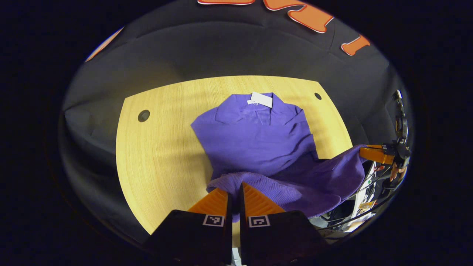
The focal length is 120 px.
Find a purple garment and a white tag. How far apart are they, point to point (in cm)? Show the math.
Purple garment: at (255, 137), depth: about 35.2 cm
White tag: at (261, 99), depth: about 42.2 cm
Difference in the image plane: about 16.6 cm
Depth difference = 42.2 - 35.2 = 7.0 cm
Straight-line distance = sqrt(difference in the image plane^2 + depth difference^2) = sqrt(16.6^2 + 7.0^2) = 18.0 cm
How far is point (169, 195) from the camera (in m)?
0.255
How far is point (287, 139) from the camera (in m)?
0.367
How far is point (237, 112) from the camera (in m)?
0.384
